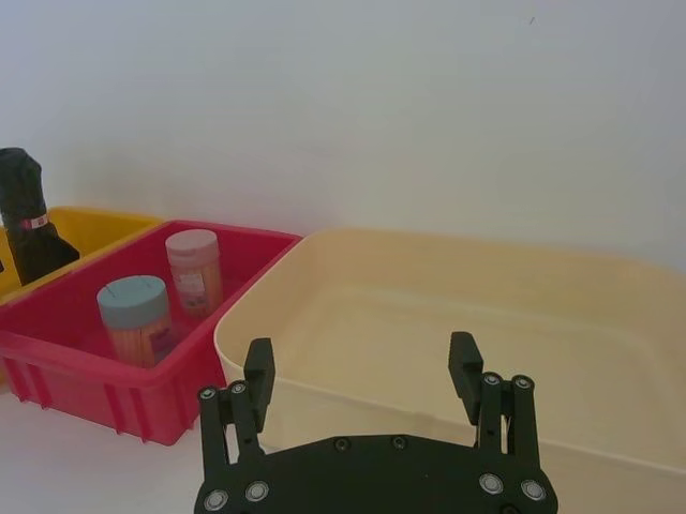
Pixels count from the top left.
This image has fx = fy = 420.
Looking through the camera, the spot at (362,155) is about 44.0 centimeters away.
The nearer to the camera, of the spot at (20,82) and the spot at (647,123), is the spot at (647,123).
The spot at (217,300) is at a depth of 43.9 centimeters.
